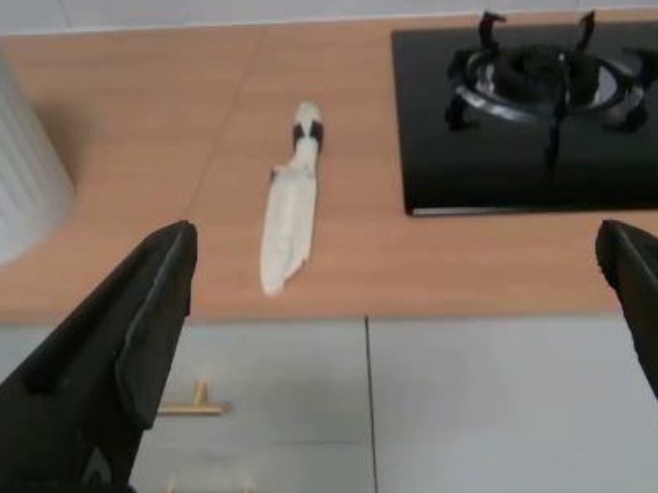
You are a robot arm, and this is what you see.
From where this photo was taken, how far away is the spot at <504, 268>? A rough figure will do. 37 cm.
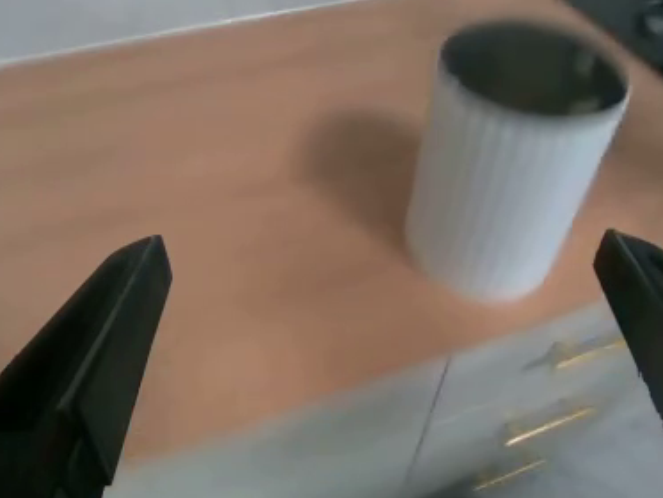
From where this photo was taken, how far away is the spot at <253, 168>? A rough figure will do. 61 cm.
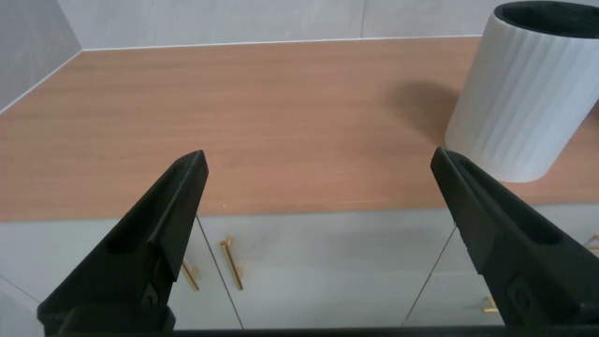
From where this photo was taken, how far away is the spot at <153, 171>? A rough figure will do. 45 cm.
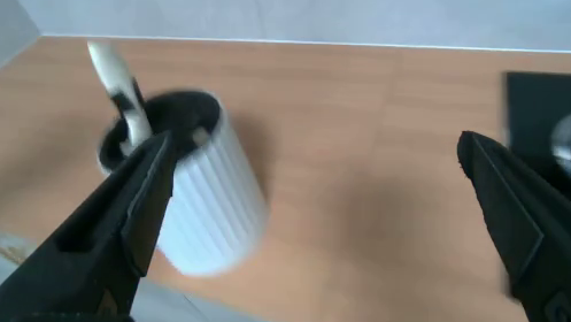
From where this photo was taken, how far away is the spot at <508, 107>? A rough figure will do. 58 cm.
